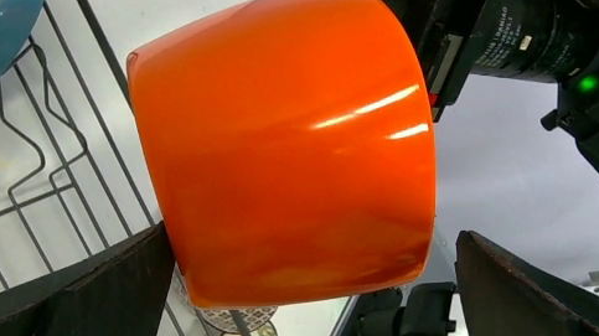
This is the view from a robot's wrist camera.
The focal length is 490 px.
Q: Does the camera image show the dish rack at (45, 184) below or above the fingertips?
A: above
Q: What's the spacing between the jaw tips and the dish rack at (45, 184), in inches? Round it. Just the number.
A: 13
